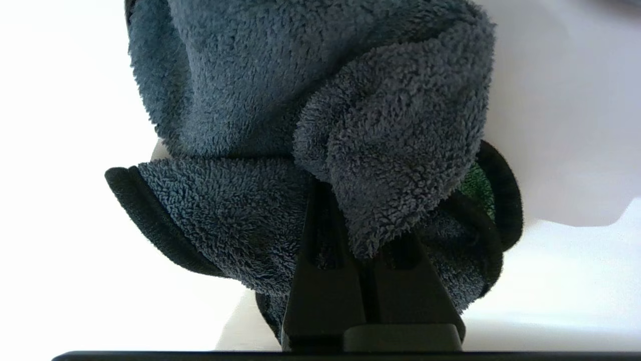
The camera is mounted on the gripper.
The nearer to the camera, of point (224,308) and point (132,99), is point (132,99).
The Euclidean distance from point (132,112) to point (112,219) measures 59 mm.
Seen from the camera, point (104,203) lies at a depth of 162 mm.
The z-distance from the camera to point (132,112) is 144 mm.
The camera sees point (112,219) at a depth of 165 mm.
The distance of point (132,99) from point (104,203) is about 57 mm.
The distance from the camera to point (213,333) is 197 mm.
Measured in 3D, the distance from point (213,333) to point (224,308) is 21 mm.
